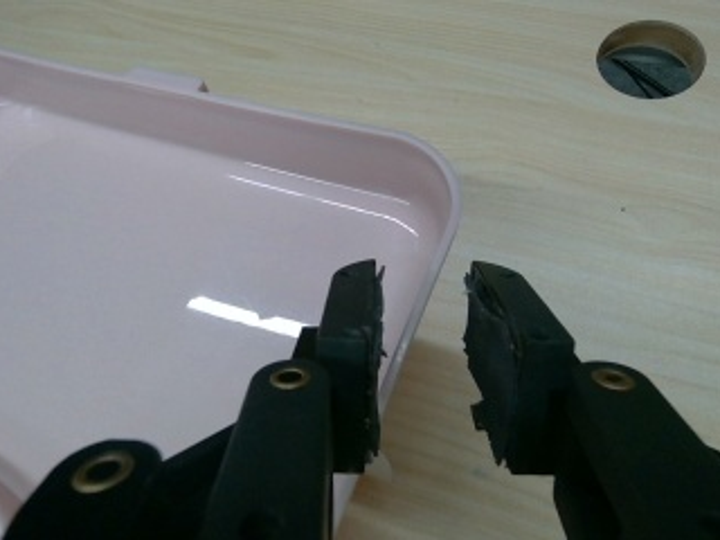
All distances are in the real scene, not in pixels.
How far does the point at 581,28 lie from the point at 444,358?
18.9 centimetres

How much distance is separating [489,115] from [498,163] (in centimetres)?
2.8

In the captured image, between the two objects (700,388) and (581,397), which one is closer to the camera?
(581,397)

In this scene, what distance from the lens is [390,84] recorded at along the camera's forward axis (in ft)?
0.877

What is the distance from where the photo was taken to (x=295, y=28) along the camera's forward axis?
29.9 centimetres

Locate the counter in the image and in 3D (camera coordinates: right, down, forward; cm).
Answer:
(626, 192), at (12.1, -3.5, 21.5)

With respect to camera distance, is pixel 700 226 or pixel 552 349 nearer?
pixel 552 349

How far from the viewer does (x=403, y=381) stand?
211mm

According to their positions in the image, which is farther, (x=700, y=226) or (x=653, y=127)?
(x=653, y=127)

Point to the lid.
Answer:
[131, 271]

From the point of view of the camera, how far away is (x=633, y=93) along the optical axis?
23.4cm

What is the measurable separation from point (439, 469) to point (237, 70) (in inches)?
9.80

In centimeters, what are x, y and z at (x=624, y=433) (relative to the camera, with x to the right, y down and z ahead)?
(3.3, 2.0, 5.9)

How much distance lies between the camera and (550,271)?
0.211 m

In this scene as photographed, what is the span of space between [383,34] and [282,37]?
2.51 inches

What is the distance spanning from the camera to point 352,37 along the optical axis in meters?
0.286

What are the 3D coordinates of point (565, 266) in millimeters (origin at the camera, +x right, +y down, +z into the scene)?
(90, -2, 211)

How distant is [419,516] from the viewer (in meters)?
0.191

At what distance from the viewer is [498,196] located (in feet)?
0.753
